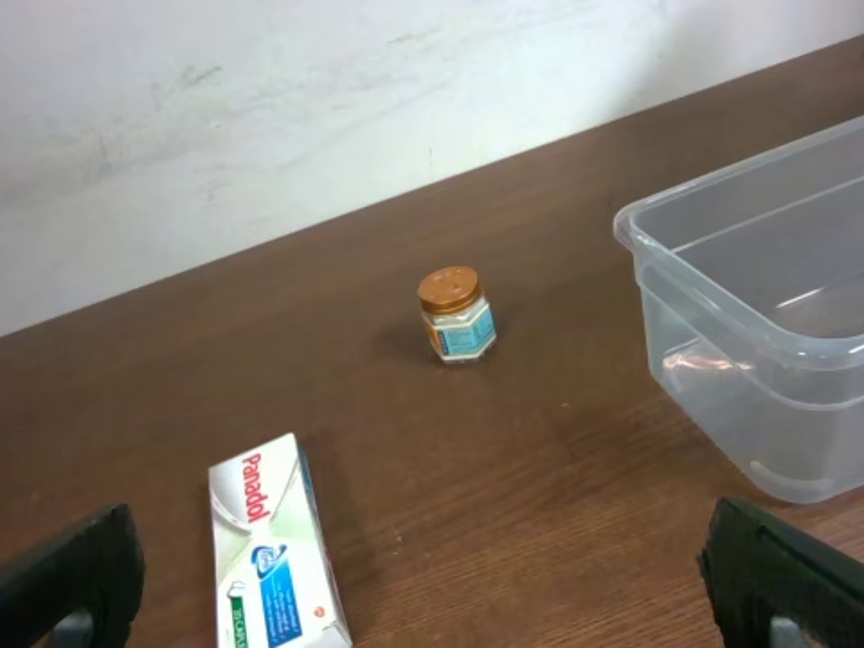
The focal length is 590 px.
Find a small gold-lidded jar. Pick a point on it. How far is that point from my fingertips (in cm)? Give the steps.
Where the fingertips would meet: pixel (422, 532), depth ≈ 9.5 cm
Small gold-lidded jar: pixel (454, 315), depth ≈ 36.2 cm
Ahead = object depth - fingertip depth = 36.2 - 9.5 = 26.7 cm
Right of the fingertips ≈ 1.7 cm
Down from the fingertips ≈ -4.0 cm
Distance = √(ahead² + right² + down²) = √(26.7² + 1.7² + (-4.0)²) = 27.1 cm
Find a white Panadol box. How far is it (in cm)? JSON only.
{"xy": [270, 551], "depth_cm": 26.6}
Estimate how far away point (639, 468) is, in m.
0.28
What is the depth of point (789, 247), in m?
0.32
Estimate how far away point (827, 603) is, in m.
0.07
